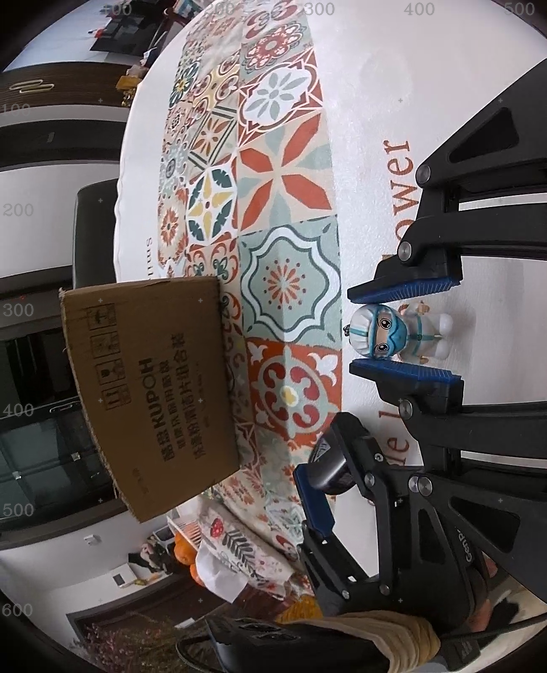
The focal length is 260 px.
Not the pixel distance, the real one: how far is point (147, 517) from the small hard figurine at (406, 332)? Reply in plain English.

The actual distance between point (147, 517) and the small hard figurine at (406, 332) is close to 28.4 centimeters.

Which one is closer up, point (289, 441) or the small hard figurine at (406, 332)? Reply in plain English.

In this photo, of point (289, 441) and the small hard figurine at (406, 332), the one closer to the camera is the small hard figurine at (406, 332).

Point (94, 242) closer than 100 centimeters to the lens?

Yes.

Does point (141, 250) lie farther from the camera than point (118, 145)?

No.

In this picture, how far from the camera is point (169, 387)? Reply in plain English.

Point (169, 387) appears at a camera distance of 20.8 centimeters.

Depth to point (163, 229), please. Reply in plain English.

The depth of point (163, 229) is 31.5 centimeters.

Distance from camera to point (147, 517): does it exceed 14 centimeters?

Yes.

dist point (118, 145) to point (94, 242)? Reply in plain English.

A straight line from point (118, 145) to point (94, 242) would be 294.6 centimeters long.

